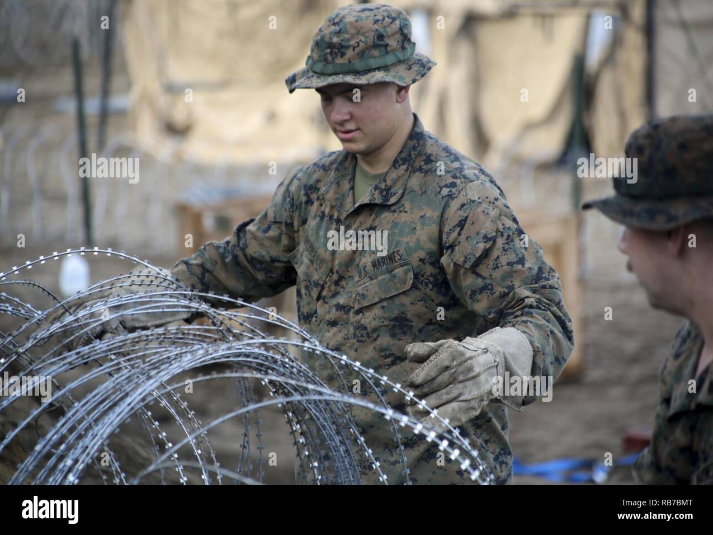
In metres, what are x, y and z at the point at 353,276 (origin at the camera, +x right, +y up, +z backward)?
(-0.01, -0.03, -3.20)

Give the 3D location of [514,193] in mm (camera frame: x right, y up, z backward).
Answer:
(2532, 1181, -14631)

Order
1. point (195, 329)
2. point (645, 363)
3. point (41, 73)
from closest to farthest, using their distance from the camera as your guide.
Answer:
point (195, 329) → point (645, 363) → point (41, 73)

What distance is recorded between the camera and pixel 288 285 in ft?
11.7

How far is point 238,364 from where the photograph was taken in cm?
299

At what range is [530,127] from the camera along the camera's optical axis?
51.4ft

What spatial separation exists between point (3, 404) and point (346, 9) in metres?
1.70

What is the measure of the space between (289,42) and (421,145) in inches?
543

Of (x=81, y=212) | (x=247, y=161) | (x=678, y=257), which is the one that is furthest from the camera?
(x=247, y=161)

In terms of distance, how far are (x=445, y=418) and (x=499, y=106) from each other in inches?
539

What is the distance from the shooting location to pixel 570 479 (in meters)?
6.30

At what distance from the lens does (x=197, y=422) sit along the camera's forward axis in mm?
2750

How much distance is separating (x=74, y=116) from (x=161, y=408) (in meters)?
12.2

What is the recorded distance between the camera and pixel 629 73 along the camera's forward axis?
14.7 meters

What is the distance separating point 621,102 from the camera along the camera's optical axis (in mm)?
15019

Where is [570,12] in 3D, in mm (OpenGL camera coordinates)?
(3422, 4079, -14559)

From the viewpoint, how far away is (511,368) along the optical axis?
2.62m

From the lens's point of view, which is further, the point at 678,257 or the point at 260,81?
the point at 260,81

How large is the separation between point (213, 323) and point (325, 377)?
1.63 ft

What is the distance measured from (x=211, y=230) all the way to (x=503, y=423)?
5.46 m

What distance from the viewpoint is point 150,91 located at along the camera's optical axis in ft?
51.5

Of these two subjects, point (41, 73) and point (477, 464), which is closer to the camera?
point (477, 464)

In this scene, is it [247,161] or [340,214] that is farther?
[247,161]
